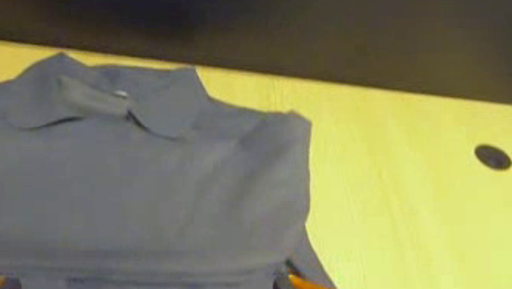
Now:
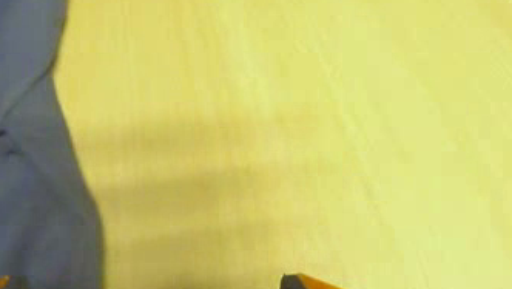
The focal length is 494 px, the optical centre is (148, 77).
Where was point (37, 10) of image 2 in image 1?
[298, 166]
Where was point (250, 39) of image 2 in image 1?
[433, 221]
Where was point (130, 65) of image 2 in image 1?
[353, 226]
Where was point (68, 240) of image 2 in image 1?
out of view
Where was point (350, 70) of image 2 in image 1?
[494, 256]
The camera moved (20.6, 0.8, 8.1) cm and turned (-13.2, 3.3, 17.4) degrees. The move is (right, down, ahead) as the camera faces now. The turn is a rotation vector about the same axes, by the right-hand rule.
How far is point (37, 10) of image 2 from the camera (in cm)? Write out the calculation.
In image 1: (298, 166)
Lens distortion: too large to triangulate
Depth by eye ≈ 38.9 cm
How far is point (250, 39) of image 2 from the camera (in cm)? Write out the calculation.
In image 1: (433, 221)
Lens distortion: too large to triangulate
Depth by eye ≈ 37.4 cm
